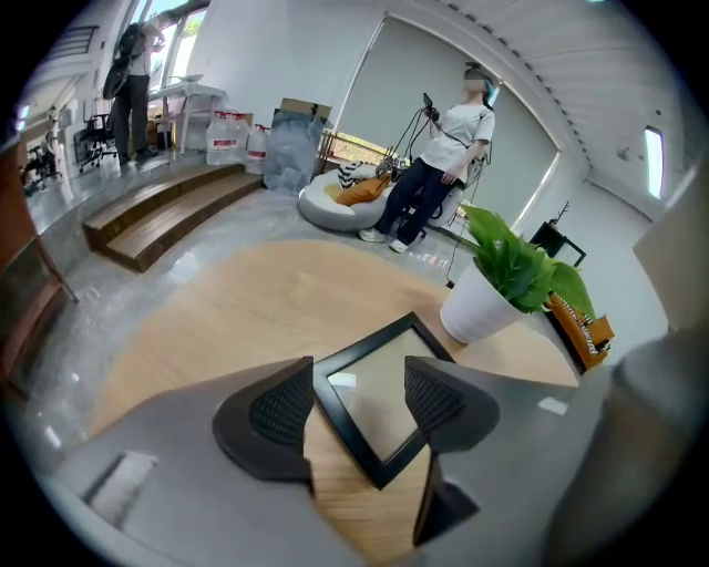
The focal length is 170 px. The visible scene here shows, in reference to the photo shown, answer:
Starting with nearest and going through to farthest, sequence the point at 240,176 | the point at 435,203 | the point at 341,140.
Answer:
the point at 435,203 < the point at 240,176 < the point at 341,140

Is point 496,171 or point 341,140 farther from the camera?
point 496,171

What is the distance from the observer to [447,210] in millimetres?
1291

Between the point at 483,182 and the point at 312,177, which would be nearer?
the point at 312,177

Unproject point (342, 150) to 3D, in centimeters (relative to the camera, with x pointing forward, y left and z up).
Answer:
(171.7, 16.8, 158.1)

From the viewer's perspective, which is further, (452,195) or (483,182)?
(483,182)

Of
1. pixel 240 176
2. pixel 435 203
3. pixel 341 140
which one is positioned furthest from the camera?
pixel 341 140

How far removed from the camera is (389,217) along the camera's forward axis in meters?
1.223

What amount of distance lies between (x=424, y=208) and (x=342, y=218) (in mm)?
602

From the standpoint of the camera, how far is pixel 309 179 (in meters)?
1.436

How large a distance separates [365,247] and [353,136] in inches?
60.49

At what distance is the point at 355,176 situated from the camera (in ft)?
4.418

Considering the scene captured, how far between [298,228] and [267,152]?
958 millimetres

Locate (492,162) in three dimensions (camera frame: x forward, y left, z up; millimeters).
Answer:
(1715, -1963, 1720)

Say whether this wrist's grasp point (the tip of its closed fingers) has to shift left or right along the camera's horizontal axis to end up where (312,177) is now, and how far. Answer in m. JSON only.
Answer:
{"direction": "left", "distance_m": 0.451}

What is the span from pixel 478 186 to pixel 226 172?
318.6 cm

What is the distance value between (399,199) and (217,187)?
1436mm

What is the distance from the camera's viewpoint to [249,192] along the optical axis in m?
1.277

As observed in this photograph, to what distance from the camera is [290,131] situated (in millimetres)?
1126

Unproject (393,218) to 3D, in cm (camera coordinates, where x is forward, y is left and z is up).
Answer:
(123.5, -28.7, 48.1)

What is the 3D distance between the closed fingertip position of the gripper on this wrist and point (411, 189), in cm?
126.1

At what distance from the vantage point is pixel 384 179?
1.172 meters

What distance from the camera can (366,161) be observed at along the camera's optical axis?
70.67 inches

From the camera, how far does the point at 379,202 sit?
1.127 m

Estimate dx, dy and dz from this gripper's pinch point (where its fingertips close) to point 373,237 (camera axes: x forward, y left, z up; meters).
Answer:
(1.220, -0.131, 0.405)

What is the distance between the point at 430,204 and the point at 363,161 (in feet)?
4.077
